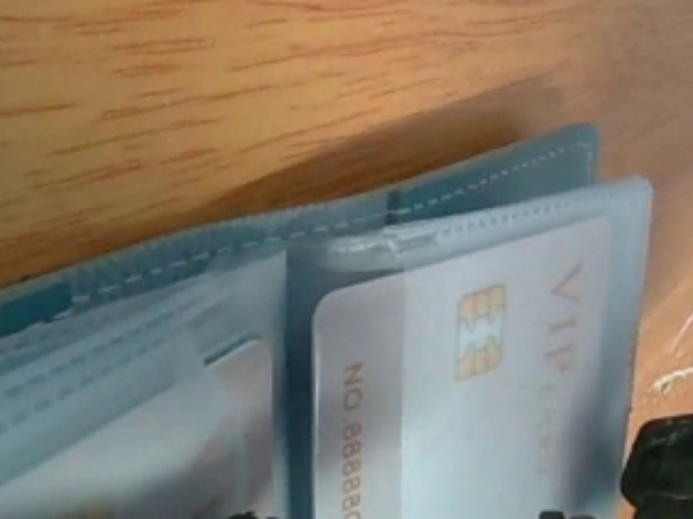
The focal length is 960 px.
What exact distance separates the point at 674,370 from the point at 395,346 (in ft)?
0.561

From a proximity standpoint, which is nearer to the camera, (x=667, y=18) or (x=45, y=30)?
(x=45, y=30)

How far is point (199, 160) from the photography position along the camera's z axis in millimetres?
97

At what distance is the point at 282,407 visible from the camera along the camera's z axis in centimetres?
9.9

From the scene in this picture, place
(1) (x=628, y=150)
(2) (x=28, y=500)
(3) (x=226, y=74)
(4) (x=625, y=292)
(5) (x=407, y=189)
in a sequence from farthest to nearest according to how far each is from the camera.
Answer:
(1) (x=628, y=150)
(4) (x=625, y=292)
(5) (x=407, y=189)
(3) (x=226, y=74)
(2) (x=28, y=500)

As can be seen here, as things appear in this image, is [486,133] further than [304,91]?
Yes

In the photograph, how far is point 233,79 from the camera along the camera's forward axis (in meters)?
0.098

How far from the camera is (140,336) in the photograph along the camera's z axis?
81 mm

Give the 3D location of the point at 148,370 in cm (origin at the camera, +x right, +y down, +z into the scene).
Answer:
(-1.7, 0.9, 8.2)

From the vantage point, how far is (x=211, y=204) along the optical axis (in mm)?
99

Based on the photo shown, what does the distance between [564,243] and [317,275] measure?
0.043 metres

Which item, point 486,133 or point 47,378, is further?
point 486,133

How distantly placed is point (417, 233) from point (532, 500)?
2.03 inches

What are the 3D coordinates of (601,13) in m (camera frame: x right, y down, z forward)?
(0.045, -0.044, 0.167)

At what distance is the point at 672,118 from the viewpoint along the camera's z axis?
8.24 inches

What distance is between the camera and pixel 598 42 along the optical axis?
168mm

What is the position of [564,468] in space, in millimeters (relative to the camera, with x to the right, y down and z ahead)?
(32, 31, 140)

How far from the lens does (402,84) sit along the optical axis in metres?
0.122

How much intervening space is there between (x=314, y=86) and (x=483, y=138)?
0.137ft

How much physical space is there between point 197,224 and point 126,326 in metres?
0.020

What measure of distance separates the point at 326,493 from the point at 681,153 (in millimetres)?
150

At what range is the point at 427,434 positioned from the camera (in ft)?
0.376

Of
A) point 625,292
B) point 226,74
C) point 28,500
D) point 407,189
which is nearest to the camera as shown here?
point 28,500
